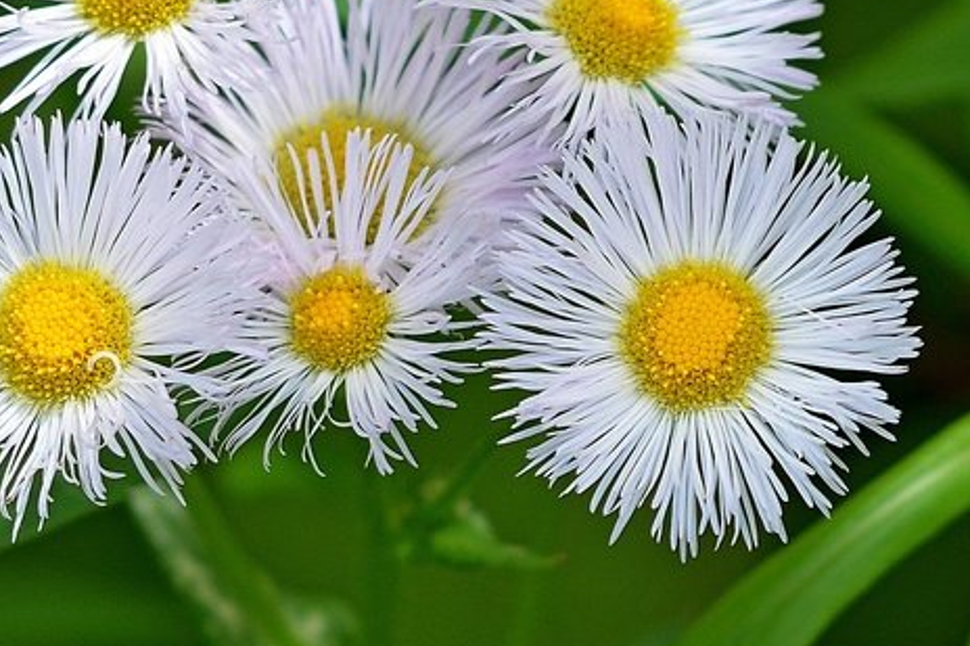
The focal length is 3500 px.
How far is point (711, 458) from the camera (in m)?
0.166
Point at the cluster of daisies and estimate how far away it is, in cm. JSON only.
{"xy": [404, 134], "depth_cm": 17.7}
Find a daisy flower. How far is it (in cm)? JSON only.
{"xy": [695, 327], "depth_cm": 16.8}
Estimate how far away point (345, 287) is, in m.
0.166
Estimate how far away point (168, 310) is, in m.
0.166
